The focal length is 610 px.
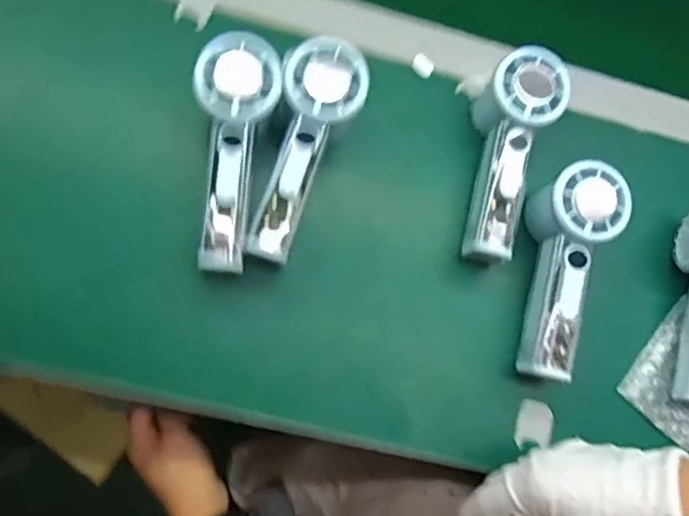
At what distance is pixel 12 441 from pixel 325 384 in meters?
0.862

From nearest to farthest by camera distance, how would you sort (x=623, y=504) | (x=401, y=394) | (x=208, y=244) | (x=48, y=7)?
(x=623, y=504) < (x=208, y=244) < (x=401, y=394) < (x=48, y=7)

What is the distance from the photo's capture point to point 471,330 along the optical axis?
1.514 ft

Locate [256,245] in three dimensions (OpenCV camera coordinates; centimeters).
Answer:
(-6.0, -0.8, 41.5)

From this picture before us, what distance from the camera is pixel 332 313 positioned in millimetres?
455

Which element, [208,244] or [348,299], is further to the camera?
[348,299]

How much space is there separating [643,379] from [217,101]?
0.371m

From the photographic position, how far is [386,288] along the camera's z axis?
1.526 ft

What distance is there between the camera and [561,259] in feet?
1.426

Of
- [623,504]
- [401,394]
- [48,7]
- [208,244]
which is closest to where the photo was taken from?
[623,504]

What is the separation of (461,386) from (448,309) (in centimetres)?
5.8

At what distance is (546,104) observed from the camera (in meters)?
0.446

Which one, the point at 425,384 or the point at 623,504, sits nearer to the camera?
the point at 623,504

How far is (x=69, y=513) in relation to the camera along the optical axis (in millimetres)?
1079

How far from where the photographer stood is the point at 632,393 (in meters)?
0.464

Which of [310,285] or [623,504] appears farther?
[310,285]

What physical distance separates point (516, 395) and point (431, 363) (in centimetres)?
6.5

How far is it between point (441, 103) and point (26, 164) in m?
0.346

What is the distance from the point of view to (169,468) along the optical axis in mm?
449

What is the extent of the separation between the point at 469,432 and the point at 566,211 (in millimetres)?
172

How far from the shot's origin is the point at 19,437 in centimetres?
106.4

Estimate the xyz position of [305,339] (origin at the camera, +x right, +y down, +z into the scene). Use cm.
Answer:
(-2.9, 5.9, 44.7)

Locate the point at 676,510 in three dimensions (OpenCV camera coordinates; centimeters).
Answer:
(17.2, 13.1, 31.8)
